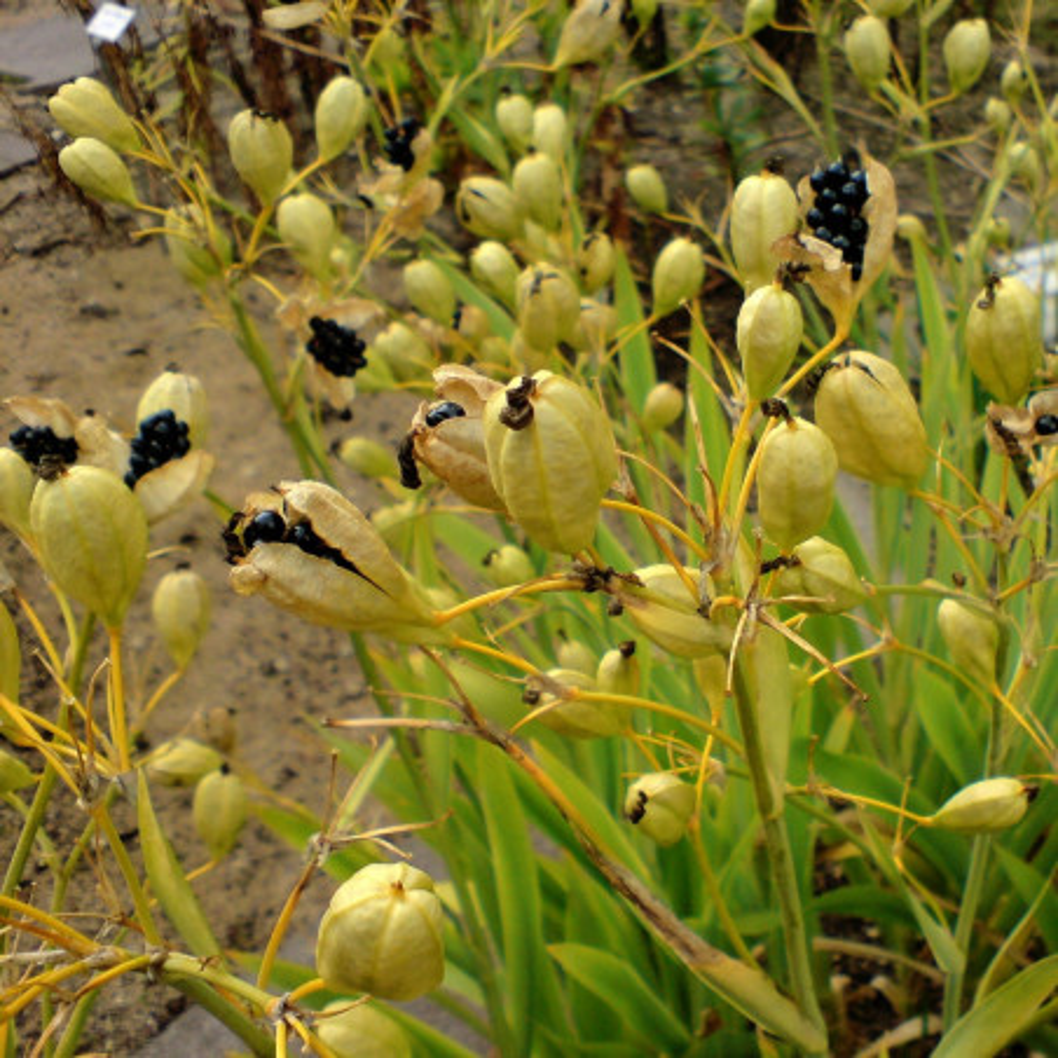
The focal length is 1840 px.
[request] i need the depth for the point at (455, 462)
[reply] 10.8 inches.
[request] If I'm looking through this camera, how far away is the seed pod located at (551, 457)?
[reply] 10.1 inches.
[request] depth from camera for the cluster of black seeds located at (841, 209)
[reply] 13.4 inches.
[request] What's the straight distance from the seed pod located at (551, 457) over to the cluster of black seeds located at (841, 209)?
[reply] 4.4 inches.
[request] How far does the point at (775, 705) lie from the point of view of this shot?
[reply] 11.5 inches.
